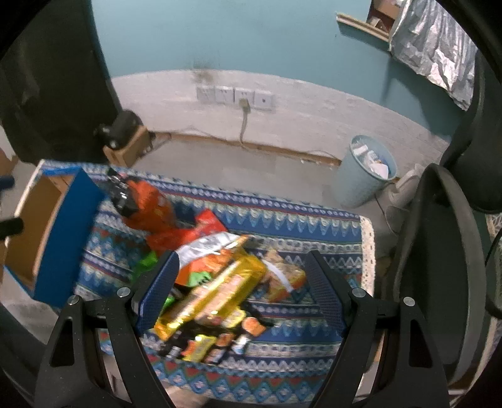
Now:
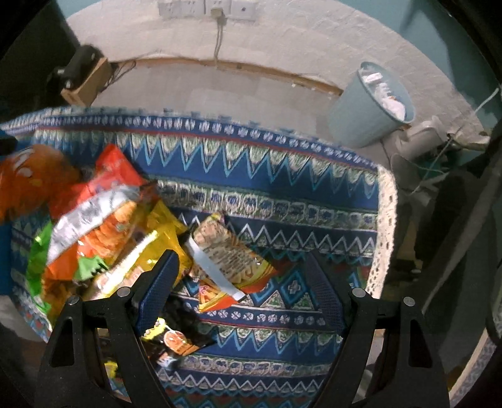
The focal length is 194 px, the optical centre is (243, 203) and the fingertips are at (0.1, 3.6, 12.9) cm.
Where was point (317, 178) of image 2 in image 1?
[324, 228]
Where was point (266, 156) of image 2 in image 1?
[297, 218]
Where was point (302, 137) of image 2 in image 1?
[314, 207]
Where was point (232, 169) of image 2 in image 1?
[280, 226]
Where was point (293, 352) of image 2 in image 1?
[322, 335]
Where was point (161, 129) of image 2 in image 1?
[236, 202]
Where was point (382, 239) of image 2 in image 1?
[367, 258]
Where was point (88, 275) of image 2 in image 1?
[195, 283]
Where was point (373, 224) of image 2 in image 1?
[359, 249]
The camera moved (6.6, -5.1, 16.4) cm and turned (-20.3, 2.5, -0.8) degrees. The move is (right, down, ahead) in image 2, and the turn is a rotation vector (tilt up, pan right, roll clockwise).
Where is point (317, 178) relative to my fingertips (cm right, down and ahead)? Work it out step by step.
In image 1: (324, 228)
Lens distortion: too large to triangulate
Depth ≈ 20.1 cm
Right of the camera ≈ 8.2 cm
Down from the camera ≈ -2.7 cm
Offset = (right, down, depth) − fingertips = (8.2, -2.7, 20.1) − (0.1, 3.6, 12.9) = (8.1, -6.3, 7.2) cm
Between the fingers? no
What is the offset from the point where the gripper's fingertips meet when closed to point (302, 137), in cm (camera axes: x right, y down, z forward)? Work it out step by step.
In image 1: (314, 207)
Lens distortion: small
With the camera's turn undone = (314, 207) rotated by (20.3, -2.5, 0.8) degrees = (309, 137)
Shift in x = 309 − 302 = 7 px, too small to triangulate
Depth ≈ 20.8 cm
Right of the camera ≈ 6.9 cm
Down from the camera ≈ -7.5 cm
Offset = (right, down, depth) − fingertips = (6.9, -7.5, 20.8) − (0.1, 3.6, 12.9) = (6.8, -11.1, 7.9) cm
Between the fingers? no
